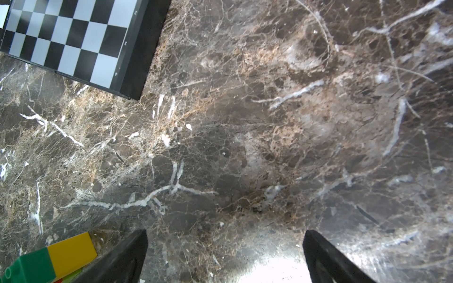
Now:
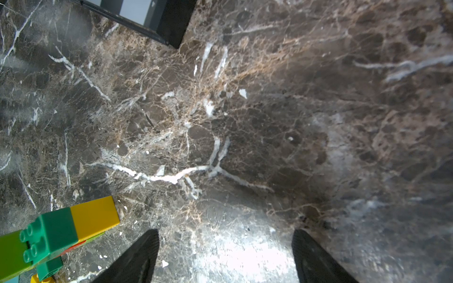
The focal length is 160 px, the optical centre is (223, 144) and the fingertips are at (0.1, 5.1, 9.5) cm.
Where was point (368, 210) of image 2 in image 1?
[276, 192]
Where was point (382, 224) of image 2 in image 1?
[285, 200]
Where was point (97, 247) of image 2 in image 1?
out of view
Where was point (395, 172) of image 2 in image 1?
[285, 163]
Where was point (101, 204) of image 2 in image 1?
[77, 240]
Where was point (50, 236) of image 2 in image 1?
[29, 278]
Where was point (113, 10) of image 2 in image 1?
[84, 78]
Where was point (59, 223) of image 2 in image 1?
[37, 264]
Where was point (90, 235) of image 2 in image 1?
[67, 274]
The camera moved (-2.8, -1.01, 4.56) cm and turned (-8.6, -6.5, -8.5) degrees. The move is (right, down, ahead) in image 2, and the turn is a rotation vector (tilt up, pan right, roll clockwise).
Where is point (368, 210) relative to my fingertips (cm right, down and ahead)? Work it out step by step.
Match in image 1: (276, 192)
Lens distortion: small
Without the rotation = (276, 192) rotated by (8.6, 6.5, 8.5) degrees = (288, 177)
Disparity in x = 288 - 368 = -80 px
Pixels from centre = 288 - 223 = 65 px
Depth = (focal length * move right - pixels from centre * move ahead) / disparity = (160 * (-2.8) - 65 * 4.56) / (-80) = (-448 - 296.4) / (-80) = -744.4 / (-80) = 9.3 cm
Right of the camera ≈ 8.5 cm
Down from the camera ≈ 3.6 cm
From the fingertips = (right, down, depth) - fingertips = (8.5, 3.6, 9.3) - (0.1, 5.1, 9.5) = (8.4, -1.5, -0.2) cm
Is that point where the fingertips would close? no
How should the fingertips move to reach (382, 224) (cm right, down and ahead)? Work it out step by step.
Match in image 1: (285, 200)
Lens distortion: small
Without the rotation = (285, 200) rotated by (8.6, 6.5, 8.5) degrees = (296, 186)
Disparity in x = 296 - 382 = -86 px
Pixels from centre = 296 - 223 = 73 px
Depth = (focal length * move right - pixels from centre * move ahead) / disparity = (160 * (-2.8) - 73 * 4.56) / (-86) = (-448 - 332.88) / (-86) = -780.88 / (-86) = 9.1 cm
Right of the camera ≈ 9.0 cm
Down from the camera ≈ 4.2 cm
From the fingertips = (right, down, depth) - fingertips = (9.0, 4.2, 9.1) - (0.1, 5.1, 9.5) = (8.9, -0.9, -0.4) cm
Is that point where the fingertips would close? no
